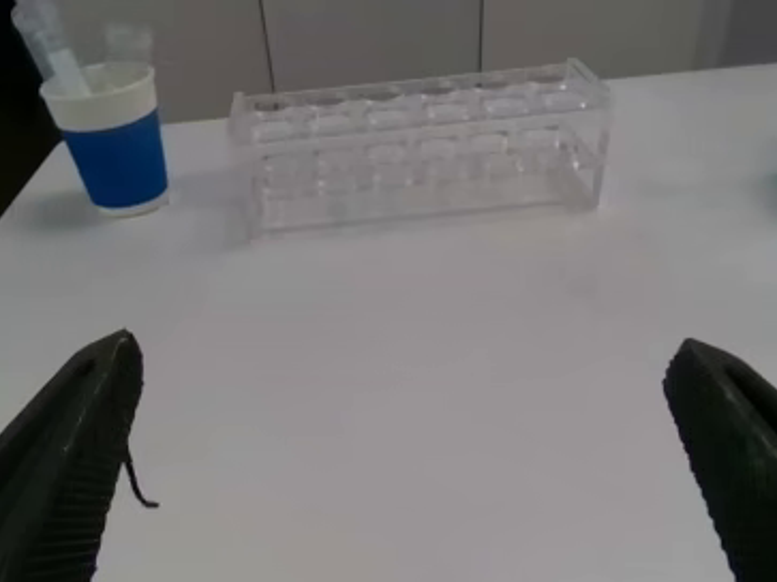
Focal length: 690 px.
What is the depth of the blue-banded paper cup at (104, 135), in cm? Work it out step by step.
Real size ≈ 10.1 cm
Edge pixels: (95, 64), (114, 215)
Apparent size = √((114 − 95)² + (215 − 64)²) = 152 px
Distance = focal length × real size ÷ apparent size = 690 × 10.1 ÷ 152 = 45.8 cm
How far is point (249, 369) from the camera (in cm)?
36.2
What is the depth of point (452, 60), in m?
1.295
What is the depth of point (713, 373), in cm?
10.4
